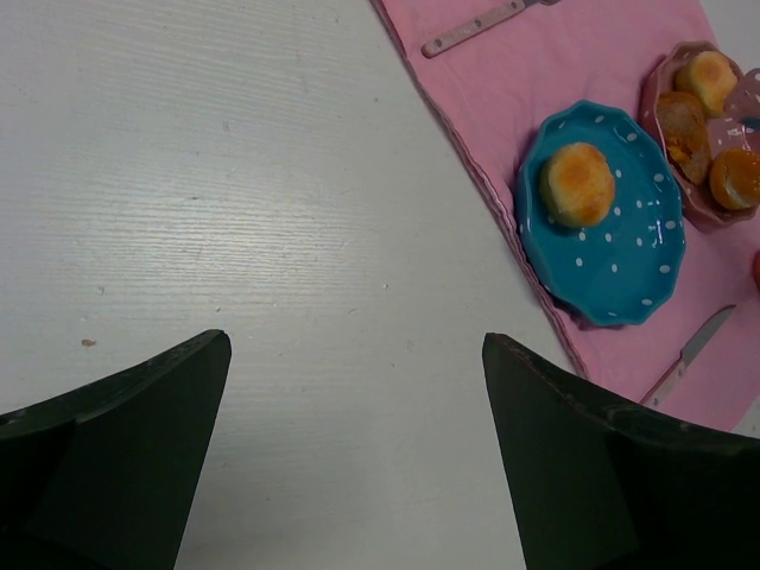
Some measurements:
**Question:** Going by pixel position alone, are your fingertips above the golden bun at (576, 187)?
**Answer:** No.

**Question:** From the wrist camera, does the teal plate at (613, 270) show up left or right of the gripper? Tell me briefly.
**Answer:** Right, judging by the image.

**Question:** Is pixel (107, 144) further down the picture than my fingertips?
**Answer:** No.

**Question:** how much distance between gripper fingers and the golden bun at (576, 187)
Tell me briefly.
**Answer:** 11.1 inches from the fingertips.

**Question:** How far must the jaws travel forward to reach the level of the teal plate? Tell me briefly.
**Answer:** 7.7 inches ahead.

